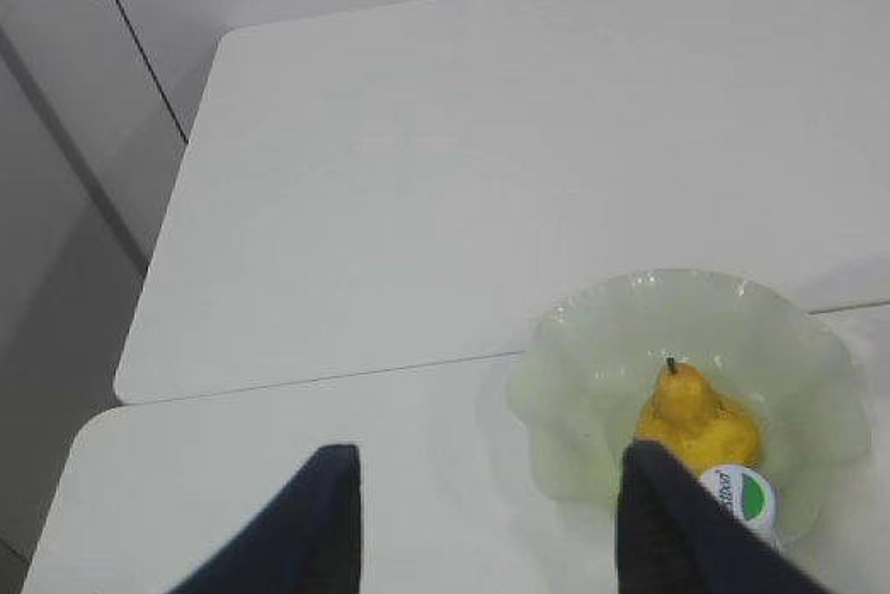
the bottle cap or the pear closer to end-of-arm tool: the bottle cap
